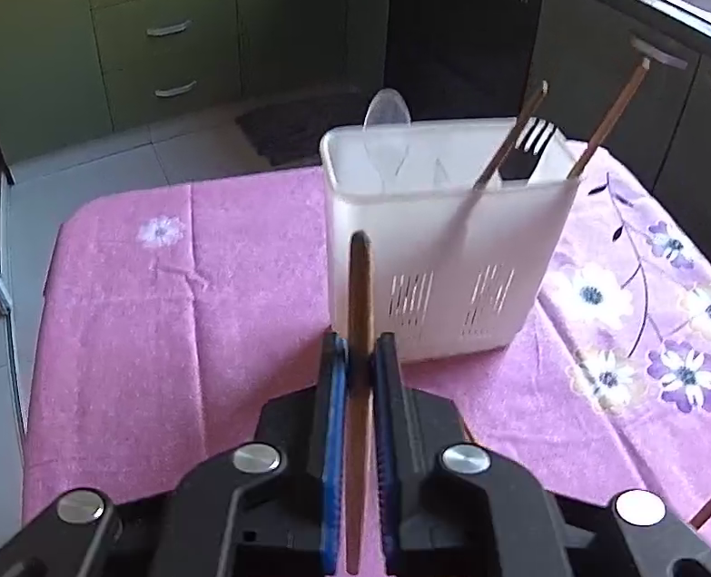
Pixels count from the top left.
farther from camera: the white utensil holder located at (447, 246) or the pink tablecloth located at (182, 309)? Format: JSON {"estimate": "pink tablecloth"}
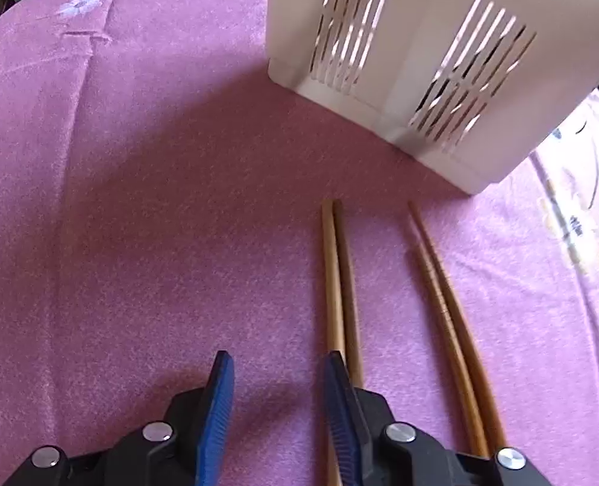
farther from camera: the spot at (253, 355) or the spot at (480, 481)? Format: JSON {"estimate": "spot at (253, 355)"}
